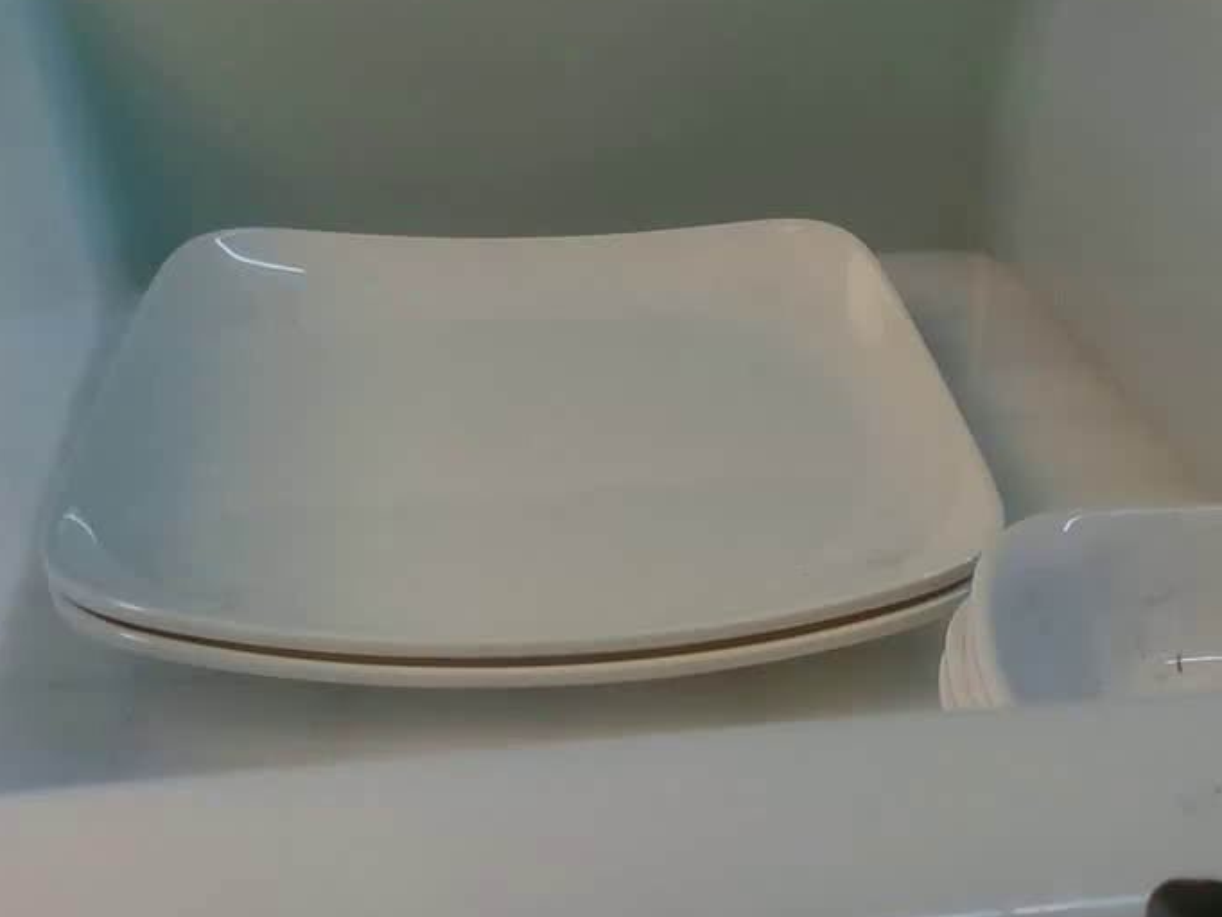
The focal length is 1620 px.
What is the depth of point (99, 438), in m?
0.429
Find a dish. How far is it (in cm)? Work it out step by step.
Location: (584, 444)
Edge pixels: (72, 449), (969, 436)
Size in the image = √((969 - 72)² + (449 - 436)²) = 897 px
Physical size ≈ 24.1 cm
Distance = focal length · physical size / size in the image = 1620 · 24.1 / 897 = 43.5 cm
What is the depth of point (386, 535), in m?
0.417
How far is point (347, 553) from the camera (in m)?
0.409
